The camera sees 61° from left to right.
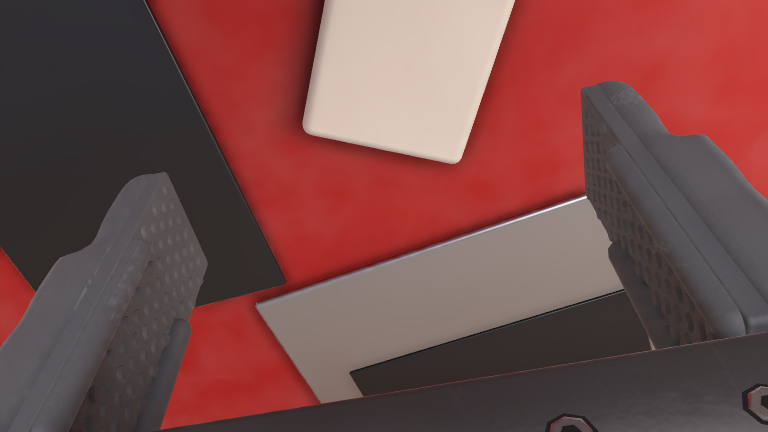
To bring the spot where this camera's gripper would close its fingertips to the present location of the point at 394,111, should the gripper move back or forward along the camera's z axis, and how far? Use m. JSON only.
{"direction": "forward", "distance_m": 0.149}

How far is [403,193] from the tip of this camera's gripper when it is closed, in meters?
0.190

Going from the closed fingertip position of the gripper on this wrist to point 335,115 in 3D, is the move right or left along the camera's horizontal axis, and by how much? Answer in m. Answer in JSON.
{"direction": "left", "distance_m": 0.022}

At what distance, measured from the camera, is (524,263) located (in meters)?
0.361

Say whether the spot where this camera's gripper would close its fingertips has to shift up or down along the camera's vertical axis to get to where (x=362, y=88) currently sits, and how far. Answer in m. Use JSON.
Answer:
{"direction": "up", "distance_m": 0.050}

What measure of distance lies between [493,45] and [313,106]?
0.282ft

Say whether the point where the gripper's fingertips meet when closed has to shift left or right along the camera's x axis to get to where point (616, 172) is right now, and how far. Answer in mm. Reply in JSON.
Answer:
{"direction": "right", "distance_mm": 42}

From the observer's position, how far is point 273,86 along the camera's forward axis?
30.9 centimetres

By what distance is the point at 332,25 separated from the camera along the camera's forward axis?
0.918 ft

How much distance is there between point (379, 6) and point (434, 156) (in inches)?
3.03

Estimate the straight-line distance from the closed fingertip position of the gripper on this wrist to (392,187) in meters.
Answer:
0.187

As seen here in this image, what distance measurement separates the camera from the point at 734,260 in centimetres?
8.7

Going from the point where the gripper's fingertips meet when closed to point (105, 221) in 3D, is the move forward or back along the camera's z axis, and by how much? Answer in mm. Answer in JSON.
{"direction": "back", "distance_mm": 18}

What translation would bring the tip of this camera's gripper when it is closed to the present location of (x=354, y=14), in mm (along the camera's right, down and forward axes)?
(-12, -78, 124)

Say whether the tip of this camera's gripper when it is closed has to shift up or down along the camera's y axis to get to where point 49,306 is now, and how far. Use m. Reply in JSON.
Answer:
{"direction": "down", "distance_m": 0.024}

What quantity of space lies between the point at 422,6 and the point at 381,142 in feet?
0.219

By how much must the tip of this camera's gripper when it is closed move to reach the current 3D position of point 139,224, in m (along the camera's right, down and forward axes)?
(-0.049, 0.010, -0.021)

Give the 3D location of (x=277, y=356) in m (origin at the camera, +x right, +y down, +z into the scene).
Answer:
(-0.067, 0.088, 0.406)

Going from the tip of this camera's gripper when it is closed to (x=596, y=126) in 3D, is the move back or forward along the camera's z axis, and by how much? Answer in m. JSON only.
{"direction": "back", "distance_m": 0.022}

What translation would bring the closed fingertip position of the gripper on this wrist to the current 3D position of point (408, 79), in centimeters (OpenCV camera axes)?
(1.2, -5.4, 14.0)
